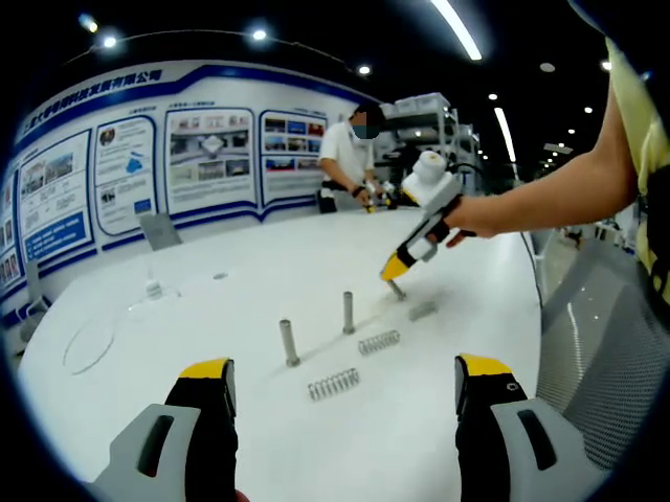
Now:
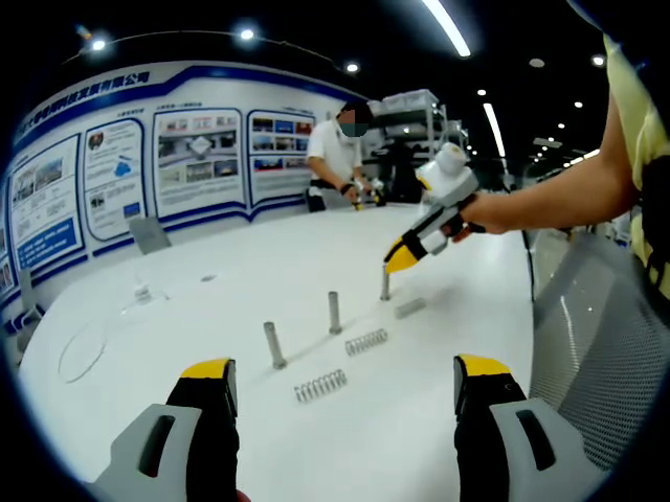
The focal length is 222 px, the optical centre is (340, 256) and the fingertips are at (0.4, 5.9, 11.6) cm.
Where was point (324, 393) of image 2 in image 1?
[337, 391]
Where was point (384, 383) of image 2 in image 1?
[396, 382]
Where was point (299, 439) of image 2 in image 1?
[311, 436]
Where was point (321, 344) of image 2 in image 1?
[335, 343]
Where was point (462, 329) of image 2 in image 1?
[471, 332]
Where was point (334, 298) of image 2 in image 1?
[349, 298]
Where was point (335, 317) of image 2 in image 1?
[349, 317]
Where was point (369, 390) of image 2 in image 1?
[380, 390]
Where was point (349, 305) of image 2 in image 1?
[363, 306]
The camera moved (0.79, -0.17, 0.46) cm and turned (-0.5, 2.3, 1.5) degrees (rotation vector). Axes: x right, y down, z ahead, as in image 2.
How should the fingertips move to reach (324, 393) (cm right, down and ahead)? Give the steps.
In image 1: (337, 391)
Lens distortion: too large to triangulate
Depth by eye ≈ 18.4 cm
Right of the camera ≈ -1.6 cm
Down from the camera ≈ 13.1 cm
Offset = (right, down, depth) - fingertips = (-1.6, 13.1, 18.4) - (0.4, 5.9, 11.6) = (-2.0, 7.2, 6.8) cm
If I closed now, would that point be between the fingertips? no
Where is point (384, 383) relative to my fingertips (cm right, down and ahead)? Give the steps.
In image 1: (396, 382)
Lens distortion: too large to triangulate
Depth by eye ≈ 19.2 cm
Right of the camera ≈ 4.3 cm
Down from the camera ≈ 12.6 cm
Offset = (right, down, depth) - fingertips = (4.3, 12.6, 19.2) - (0.4, 5.9, 11.6) = (3.9, 6.7, 7.6) cm
If I closed now, would that point be between the fingertips? no
